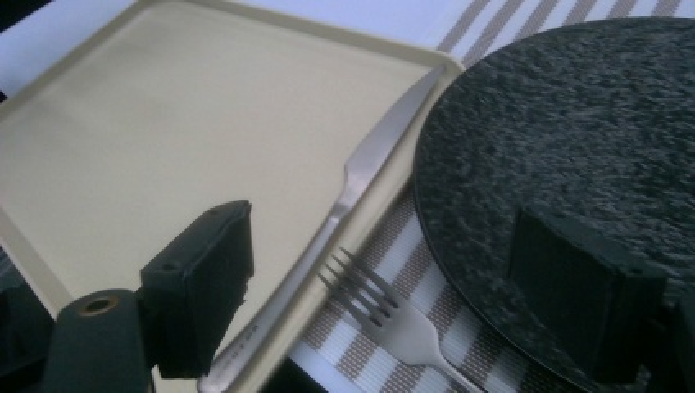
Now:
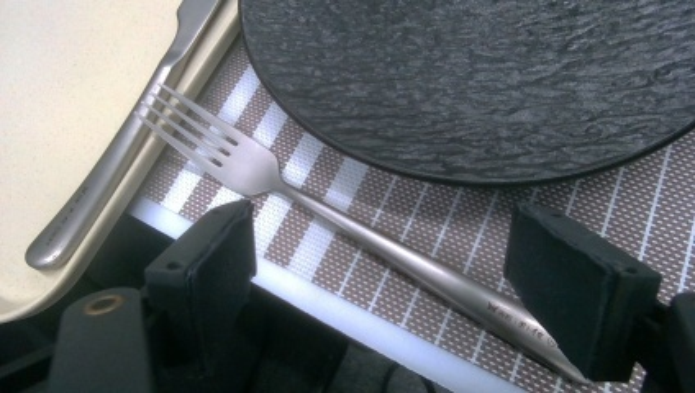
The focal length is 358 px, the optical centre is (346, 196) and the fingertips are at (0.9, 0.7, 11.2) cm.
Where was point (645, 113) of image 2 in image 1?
out of view
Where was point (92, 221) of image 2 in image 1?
[257, 361]
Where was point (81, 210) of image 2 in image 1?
[249, 348]
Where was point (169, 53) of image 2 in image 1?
[337, 205]
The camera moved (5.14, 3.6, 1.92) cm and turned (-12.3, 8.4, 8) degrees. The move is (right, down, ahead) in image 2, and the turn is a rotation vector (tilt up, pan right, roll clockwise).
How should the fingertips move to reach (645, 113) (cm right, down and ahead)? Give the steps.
In image 1: out of view, so can't triangulate
Estimated depth ≈ 12.0 cm
Right of the camera = (x − centre x) × depth / focal length = (645 − 346) × 12.0 / 358 = 10.0 cm
Down from the camera = (y − centre y) × depth / focal length = (113 − 196) × 12.0 / 358 = -2.8 cm
Offset = (right, down, depth) − fingertips = (10.0, -2.8, 12.0) − (0.9, 0.7, 11.2) = (9.1, -3.5, 0.8) cm
Would the fingertips close on that exact spot? no
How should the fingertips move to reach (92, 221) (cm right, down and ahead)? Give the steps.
In image 1: (257, 361)
Lens distortion: small
With the camera's turn undone = (257, 361) rotated by (12.3, -8.4, -8) degrees = (226, 294)
Shift in x = 226 − 92 = 134 px
Pixels from centre = 226 − 346 = -120 px
Depth = (focal length × move right − pixels from centre × move ahead) / shift = (358 × 5.14 − (-120) × 1.92) / 134 = (1840.12 − (-230.4)) / 134 = 2070.52 / 134 = 15.5 cm
Right of the camera ≈ -11.2 cm
Down from the camera ≈ 1.1 cm
Offset = (right, down, depth) − fingertips = (-11.2, 1.1, 15.5) − (0.9, 0.7, 11.2) = (-12.1, 0.4, 4.3) cm
Would the fingertips close on that exact spot? no
